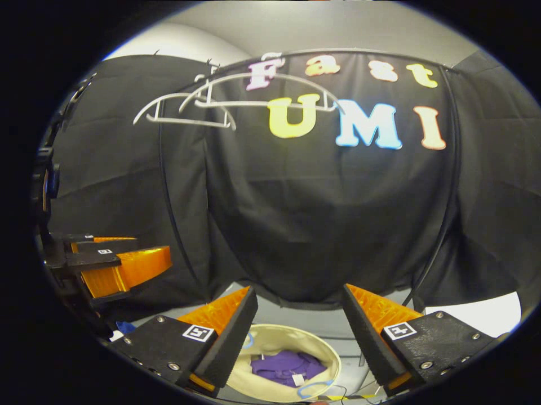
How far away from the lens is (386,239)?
83.2 cm

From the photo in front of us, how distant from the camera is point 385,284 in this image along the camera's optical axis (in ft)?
3.122

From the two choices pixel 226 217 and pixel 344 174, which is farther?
pixel 226 217

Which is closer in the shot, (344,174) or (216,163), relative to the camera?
(344,174)

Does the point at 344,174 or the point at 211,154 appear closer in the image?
the point at 344,174

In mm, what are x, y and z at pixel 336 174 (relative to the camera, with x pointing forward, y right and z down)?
(840, 324, -159)

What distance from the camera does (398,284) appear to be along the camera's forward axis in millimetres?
938

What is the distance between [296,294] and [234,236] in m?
0.627

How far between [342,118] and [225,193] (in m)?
0.860

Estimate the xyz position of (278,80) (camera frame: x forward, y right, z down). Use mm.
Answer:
(937, 12, -913)

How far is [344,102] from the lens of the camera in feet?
2.538

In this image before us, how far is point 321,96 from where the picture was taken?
0.836m

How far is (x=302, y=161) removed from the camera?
908 millimetres

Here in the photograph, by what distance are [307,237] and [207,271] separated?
771mm

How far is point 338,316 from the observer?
892 millimetres

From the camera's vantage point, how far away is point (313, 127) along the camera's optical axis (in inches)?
34.03

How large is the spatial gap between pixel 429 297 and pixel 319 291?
0.793 m
